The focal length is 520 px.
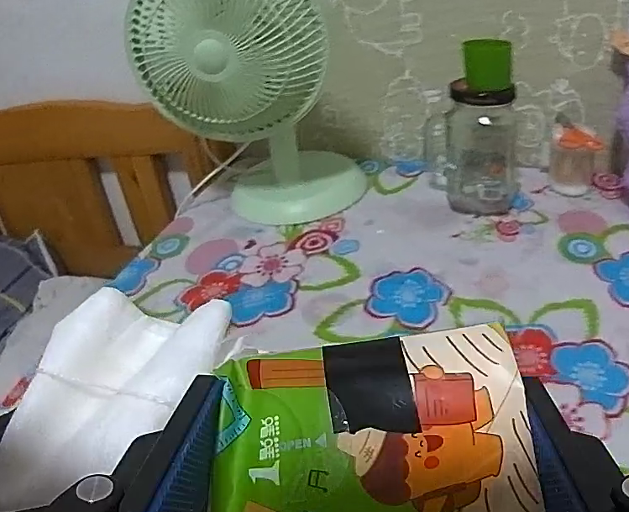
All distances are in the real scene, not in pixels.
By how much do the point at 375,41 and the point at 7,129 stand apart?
0.756 m

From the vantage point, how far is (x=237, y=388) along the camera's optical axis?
0.113 meters

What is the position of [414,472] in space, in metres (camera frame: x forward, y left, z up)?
(0.092, -0.018, -0.041)

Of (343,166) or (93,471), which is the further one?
(343,166)

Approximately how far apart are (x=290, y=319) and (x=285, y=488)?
14.13 inches

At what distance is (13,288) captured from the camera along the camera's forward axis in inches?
34.89

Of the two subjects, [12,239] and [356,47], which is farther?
[12,239]

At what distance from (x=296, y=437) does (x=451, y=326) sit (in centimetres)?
33.3

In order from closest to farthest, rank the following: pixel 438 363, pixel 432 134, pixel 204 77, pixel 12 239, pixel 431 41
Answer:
pixel 438 363
pixel 204 77
pixel 431 41
pixel 432 134
pixel 12 239

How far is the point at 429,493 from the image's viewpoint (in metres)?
0.089

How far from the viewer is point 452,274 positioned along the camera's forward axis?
0.471m

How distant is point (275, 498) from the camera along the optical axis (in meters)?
0.094

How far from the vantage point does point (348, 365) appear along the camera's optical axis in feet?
0.361

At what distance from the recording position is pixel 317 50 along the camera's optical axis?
45.9 cm

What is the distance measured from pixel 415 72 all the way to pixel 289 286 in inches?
13.21

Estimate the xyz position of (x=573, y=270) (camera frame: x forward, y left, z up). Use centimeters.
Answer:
(44.5, -24.3, -1.4)

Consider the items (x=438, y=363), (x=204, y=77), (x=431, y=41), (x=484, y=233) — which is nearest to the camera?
(x=438, y=363)

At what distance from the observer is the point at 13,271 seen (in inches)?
36.07

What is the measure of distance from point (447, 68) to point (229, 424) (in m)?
0.604

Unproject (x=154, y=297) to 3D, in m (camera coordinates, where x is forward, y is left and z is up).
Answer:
(0.511, 0.163, -0.042)

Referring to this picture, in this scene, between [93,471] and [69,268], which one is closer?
[93,471]

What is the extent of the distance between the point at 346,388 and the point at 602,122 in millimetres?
621

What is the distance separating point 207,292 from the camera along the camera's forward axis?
1.657 ft
